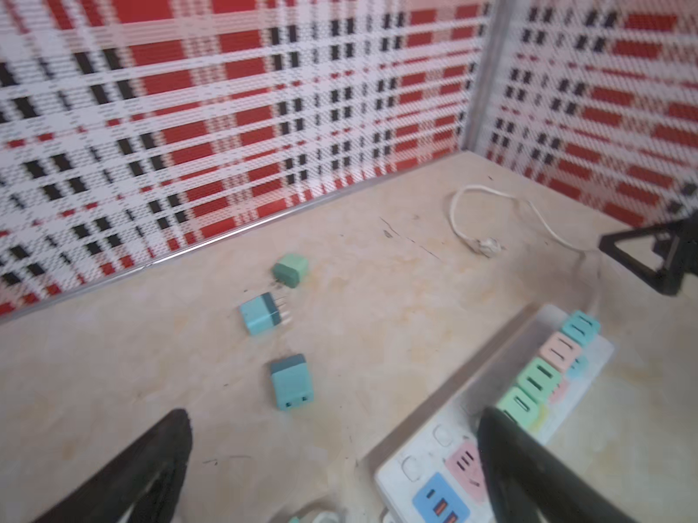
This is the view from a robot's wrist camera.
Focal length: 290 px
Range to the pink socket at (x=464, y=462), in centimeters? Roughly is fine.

Close to 27 cm.

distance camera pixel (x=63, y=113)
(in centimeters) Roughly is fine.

Somewhere near 36 cm.

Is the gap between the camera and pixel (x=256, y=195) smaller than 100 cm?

Yep.

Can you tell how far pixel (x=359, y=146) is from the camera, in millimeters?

Maybe 670 mm.

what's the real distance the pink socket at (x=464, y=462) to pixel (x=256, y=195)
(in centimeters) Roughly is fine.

It comes to 53 cm.

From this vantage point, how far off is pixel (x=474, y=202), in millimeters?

The camera is 609 mm from pixel (x=474, y=202).

